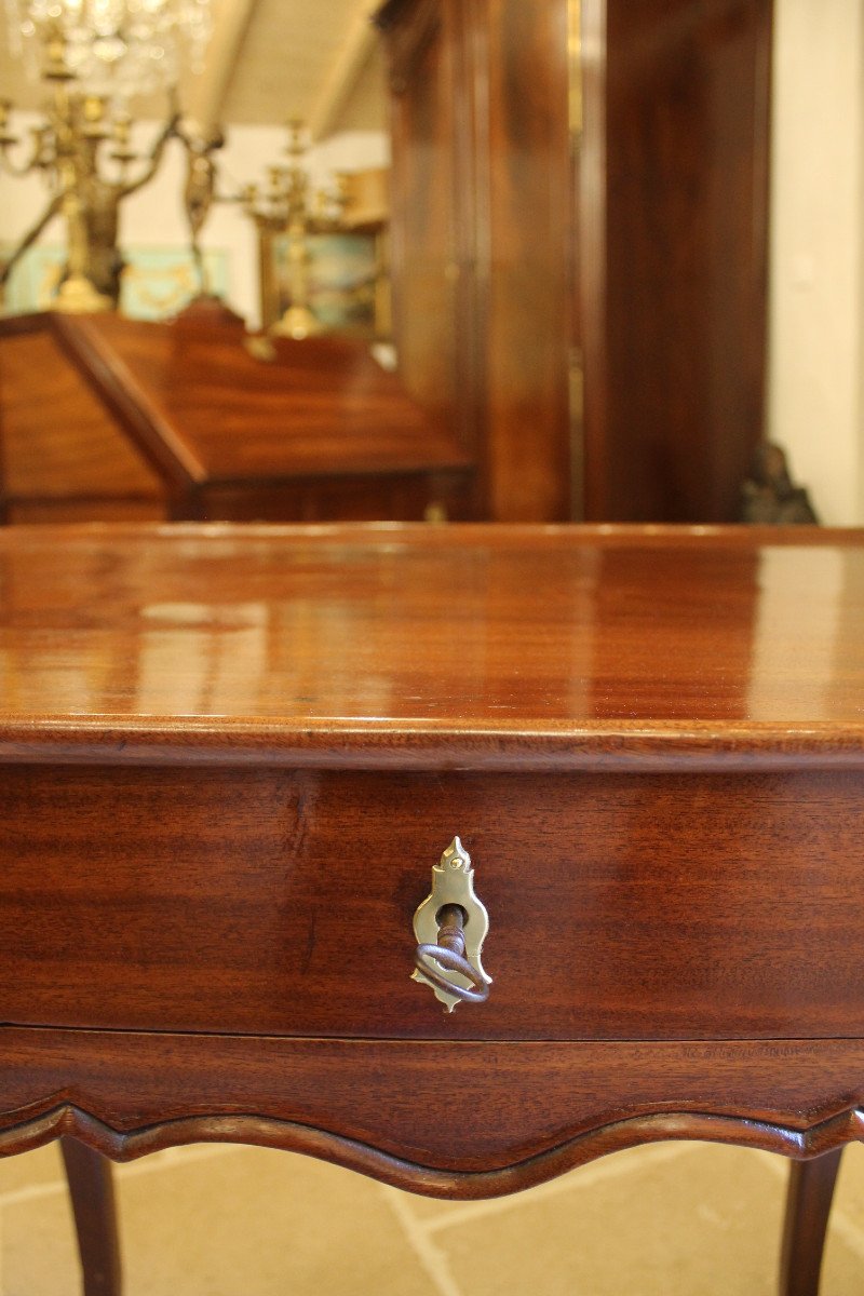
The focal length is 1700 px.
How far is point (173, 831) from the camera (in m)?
1.552
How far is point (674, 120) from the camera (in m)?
3.494
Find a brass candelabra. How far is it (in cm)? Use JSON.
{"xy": [296, 226], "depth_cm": 391.2}
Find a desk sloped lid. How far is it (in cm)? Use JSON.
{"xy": [253, 403], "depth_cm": 320.1}
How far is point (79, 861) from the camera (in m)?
1.558
